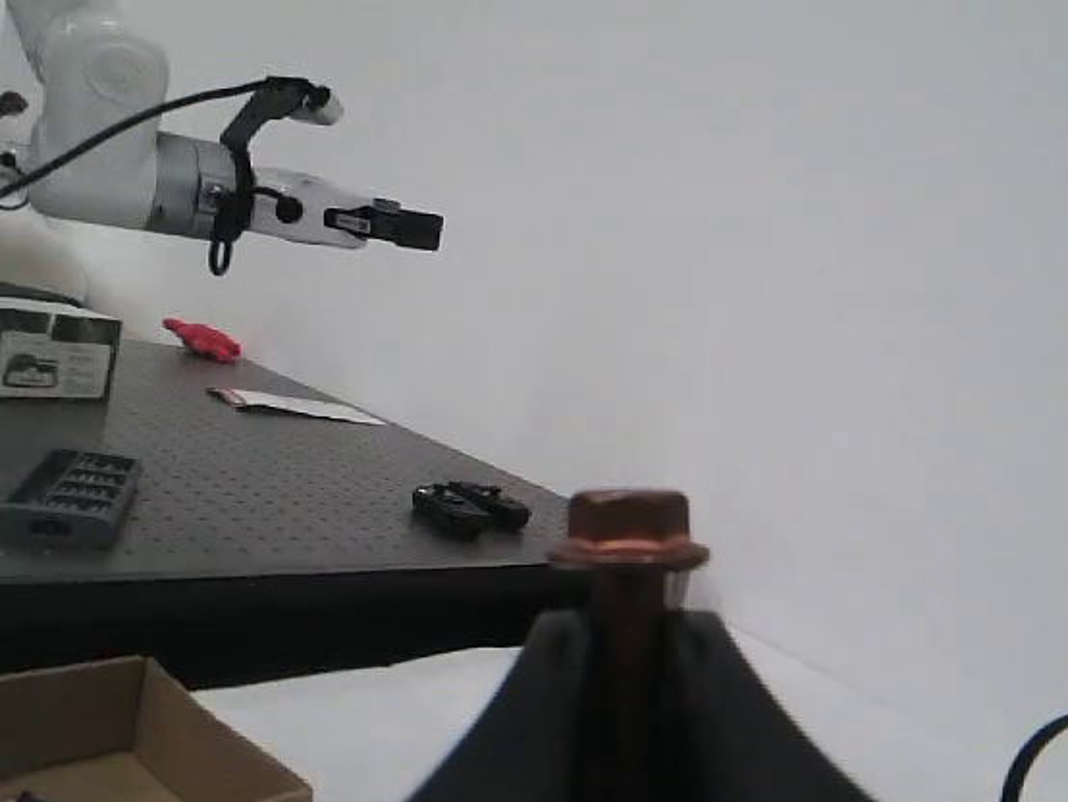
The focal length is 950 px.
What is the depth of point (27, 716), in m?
0.44
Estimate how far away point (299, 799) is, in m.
0.39
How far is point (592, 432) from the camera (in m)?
1.07
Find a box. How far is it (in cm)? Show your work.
Location: (58, 346)
Endpoints: (58, 397), (61, 303)
Size in pixels = sqrt((61 - 58)^2 + (397 - 303)^2) = 94 px
Actual size ≈ 10.0 cm
Distance = focal length * actual size / size in pixels = 950 * 10.0 / 94 = 101.1 cm
